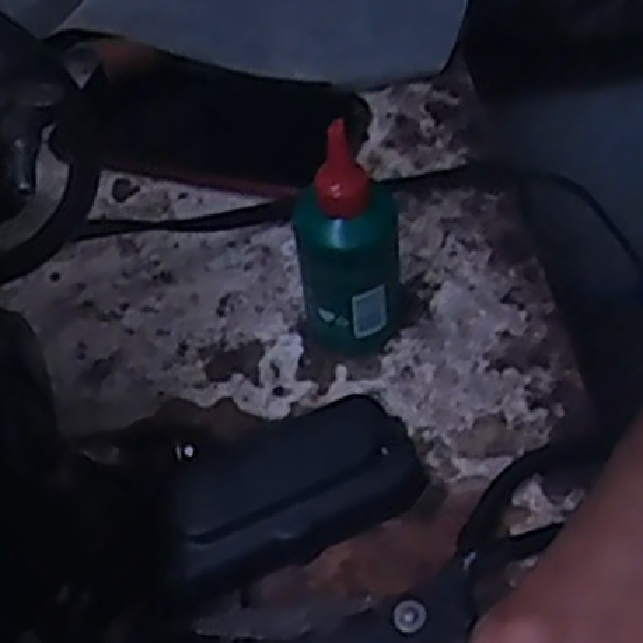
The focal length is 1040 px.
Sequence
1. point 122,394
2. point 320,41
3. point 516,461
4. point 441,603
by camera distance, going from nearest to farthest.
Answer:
point 441,603, point 516,461, point 122,394, point 320,41

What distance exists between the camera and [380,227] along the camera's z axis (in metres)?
0.403

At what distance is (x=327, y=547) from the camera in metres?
0.399

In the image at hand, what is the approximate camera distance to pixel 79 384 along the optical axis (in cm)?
45.3

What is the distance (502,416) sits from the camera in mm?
427

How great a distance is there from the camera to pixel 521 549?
15.37 inches

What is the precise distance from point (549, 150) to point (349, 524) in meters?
0.773

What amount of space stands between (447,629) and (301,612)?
5.3cm

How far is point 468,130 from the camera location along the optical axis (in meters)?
0.520

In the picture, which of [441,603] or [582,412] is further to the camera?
[582,412]

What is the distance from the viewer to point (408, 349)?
45.1 cm

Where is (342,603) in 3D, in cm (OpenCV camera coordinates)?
(0.8, 10.4, 38.3)

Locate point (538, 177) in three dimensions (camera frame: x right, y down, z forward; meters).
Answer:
(0.232, -0.154, 1.117)

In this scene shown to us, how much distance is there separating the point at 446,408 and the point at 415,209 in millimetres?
112

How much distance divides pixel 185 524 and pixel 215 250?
0.152m

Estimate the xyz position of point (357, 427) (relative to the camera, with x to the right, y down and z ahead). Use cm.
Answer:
(1.4, 4.2, 41.1)

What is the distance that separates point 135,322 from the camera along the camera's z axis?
0.470 meters

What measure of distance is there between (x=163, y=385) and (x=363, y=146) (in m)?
0.165

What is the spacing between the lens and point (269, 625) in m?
0.379

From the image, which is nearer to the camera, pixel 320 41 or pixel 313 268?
pixel 313 268

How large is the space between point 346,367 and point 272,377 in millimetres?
32

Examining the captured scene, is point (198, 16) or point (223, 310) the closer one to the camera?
point (223, 310)

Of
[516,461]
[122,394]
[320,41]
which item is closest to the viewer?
[516,461]
